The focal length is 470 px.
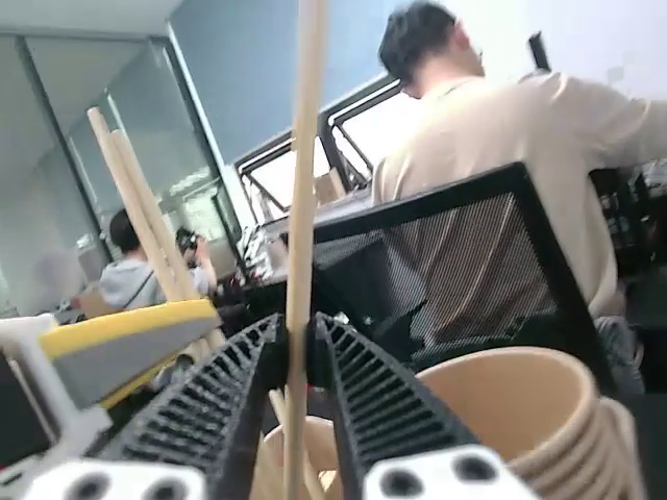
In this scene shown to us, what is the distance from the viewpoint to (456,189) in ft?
2.26

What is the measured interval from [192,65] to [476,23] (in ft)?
7.70

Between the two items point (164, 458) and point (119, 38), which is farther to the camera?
point (119, 38)

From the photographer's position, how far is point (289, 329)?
0.425 feet

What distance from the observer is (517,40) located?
218.1 centimetres

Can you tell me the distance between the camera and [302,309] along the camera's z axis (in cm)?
12.9

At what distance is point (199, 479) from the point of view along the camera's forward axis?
0.08 m

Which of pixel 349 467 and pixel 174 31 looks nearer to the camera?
pixel 349 467

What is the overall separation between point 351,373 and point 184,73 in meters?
4.15

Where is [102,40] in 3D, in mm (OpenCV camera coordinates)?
(-1719, -1559, 3636)

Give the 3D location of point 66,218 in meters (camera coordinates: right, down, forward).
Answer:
(-1.792, -0.176, 3.263)

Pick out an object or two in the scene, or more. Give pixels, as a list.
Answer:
- cups [521,407]

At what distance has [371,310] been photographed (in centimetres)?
87.2

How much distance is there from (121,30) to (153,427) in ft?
13.58

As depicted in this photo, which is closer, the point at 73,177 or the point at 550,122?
the point at 550,122

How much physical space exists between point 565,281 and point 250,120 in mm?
3128

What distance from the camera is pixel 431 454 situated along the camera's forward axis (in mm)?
80

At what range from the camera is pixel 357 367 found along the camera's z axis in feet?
0.34
